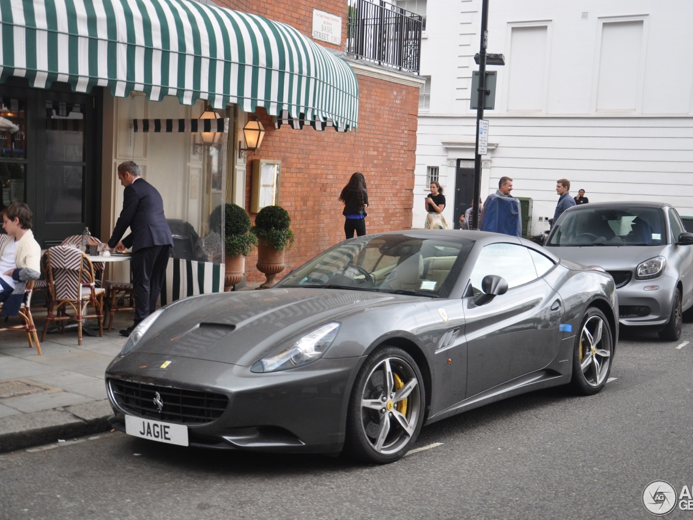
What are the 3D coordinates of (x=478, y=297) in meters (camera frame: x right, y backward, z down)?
(0.91, -5.68, 0.26)

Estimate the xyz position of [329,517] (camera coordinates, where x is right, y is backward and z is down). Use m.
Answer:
(-0.08, -4.03, 1.27)

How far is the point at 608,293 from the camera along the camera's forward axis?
719cm

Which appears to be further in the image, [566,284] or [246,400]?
[566,284]

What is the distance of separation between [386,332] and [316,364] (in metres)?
0.53

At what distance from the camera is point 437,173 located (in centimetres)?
3168

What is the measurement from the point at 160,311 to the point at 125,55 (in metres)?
3.29

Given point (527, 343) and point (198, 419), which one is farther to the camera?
point (527, 343)

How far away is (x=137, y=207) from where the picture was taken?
8.61 m

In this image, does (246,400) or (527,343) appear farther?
(527,343)

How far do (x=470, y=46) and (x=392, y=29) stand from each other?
1549 centimetres

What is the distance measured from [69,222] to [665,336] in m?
7.41

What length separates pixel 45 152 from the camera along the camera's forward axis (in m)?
9.85

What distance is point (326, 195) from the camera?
48.0ft

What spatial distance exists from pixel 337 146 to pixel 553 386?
891 centimetres

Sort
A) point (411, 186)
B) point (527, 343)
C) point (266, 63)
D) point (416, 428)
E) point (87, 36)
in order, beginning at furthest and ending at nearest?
point (411, 186) > point (266, 63) > point (87, 36) > point (527, 343) > point (416, 428)

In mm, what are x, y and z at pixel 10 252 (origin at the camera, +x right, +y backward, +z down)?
(-3144, -7638, -71)

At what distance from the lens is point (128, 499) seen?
13.9 ft

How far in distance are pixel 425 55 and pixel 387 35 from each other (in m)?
16.4

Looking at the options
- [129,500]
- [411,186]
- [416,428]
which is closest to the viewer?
[129,500]

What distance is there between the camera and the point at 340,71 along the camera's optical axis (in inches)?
440

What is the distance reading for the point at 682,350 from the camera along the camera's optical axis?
30.3ft

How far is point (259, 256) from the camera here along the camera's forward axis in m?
12.5
